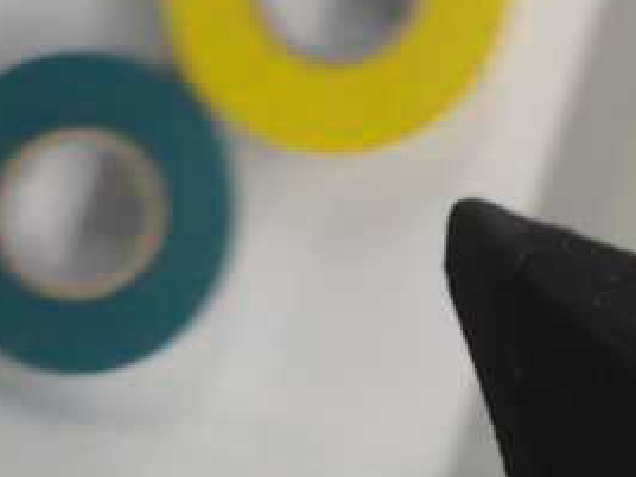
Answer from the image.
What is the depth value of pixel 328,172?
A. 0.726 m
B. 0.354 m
B
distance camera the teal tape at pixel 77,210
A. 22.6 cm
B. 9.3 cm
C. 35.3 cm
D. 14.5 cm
C
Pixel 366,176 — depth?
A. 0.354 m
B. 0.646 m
A
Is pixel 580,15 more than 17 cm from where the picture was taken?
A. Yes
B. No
A
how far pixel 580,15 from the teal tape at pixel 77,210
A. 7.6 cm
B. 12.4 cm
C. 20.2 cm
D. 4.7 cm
B
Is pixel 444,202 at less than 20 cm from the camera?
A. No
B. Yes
A
